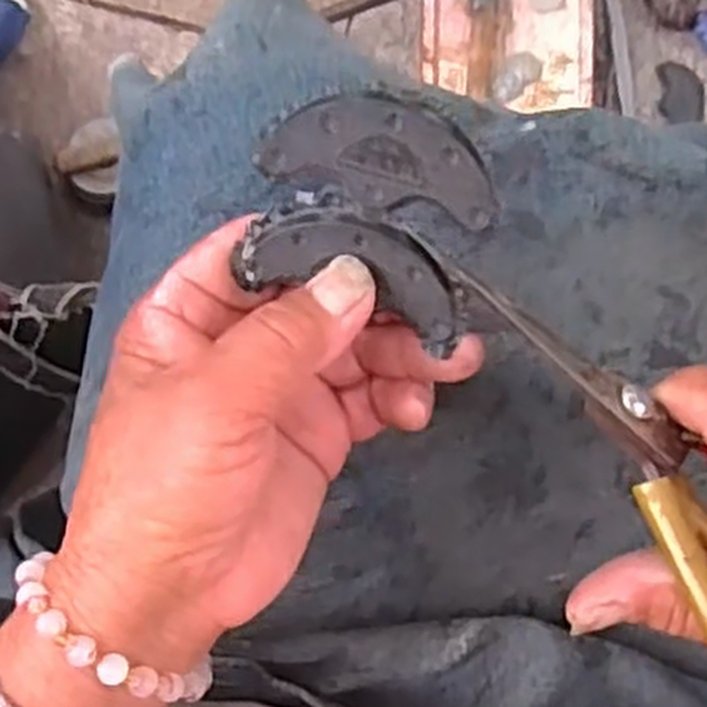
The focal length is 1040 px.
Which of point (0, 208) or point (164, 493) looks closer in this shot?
point (164, 493)

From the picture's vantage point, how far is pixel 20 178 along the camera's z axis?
26.81 inches

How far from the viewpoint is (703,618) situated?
0.870ft

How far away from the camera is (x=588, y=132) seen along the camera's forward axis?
1.175ft

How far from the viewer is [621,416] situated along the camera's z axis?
0.911ft

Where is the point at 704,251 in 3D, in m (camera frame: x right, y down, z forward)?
(0.113, -0.032, 0.349)

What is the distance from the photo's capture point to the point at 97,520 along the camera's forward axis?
0.254 metres

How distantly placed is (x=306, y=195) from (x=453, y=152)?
0.039m

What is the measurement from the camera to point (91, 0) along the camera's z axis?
2.584 ft

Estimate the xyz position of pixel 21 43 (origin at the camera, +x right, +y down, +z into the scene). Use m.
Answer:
(-0.246, -0.228, 0.780)

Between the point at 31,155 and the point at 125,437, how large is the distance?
51.9cm

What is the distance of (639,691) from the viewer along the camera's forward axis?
0.324 m

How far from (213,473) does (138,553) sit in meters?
0.028

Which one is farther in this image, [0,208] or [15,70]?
[15,70]

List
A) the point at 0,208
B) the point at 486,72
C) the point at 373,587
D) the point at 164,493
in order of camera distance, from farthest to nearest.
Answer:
the point at 486,72 > the point at 0,208 > the point at 373,587 > the point at 164,493

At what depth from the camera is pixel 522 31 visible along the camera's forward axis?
73.6 centimetres

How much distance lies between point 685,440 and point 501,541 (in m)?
0.085

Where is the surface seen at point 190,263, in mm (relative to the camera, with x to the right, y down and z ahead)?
(-44, -24, 281)

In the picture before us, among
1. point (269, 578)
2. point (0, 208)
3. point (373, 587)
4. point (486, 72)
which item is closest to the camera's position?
point (269, 578)

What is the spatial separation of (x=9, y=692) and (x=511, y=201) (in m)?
0.219

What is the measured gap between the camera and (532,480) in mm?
349

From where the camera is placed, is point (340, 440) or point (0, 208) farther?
point (0, 208)

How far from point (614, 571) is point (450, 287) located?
0.283ft
